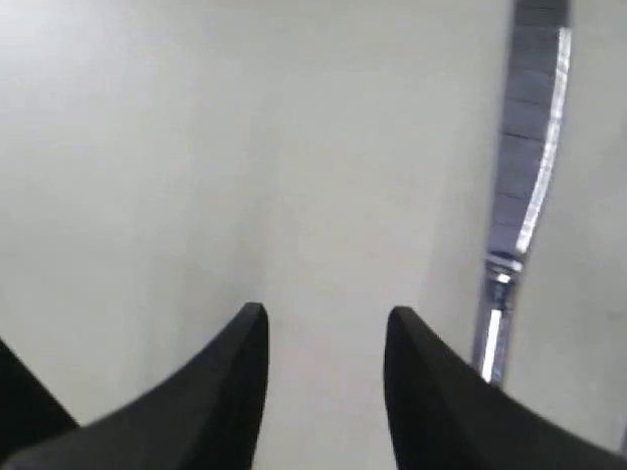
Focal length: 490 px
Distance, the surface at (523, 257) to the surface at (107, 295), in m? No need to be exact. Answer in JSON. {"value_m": 0.27}
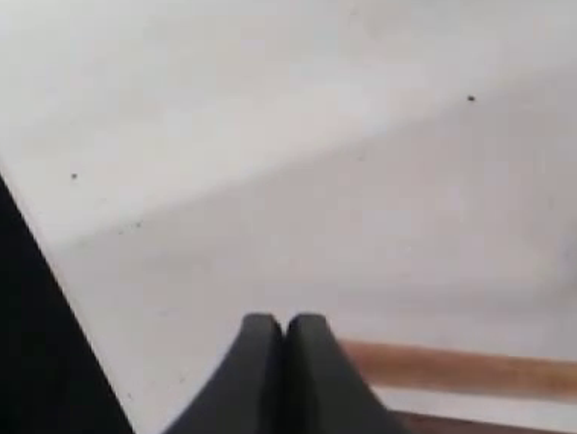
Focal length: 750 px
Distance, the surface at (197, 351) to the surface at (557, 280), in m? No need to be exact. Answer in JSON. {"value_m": 0.09}
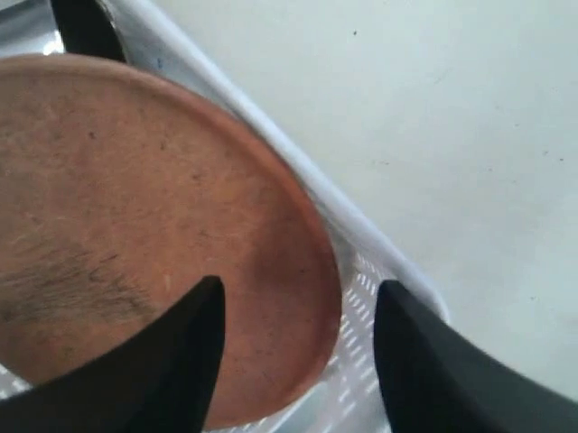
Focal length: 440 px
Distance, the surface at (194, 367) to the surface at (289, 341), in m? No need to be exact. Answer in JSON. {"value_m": 0.06}
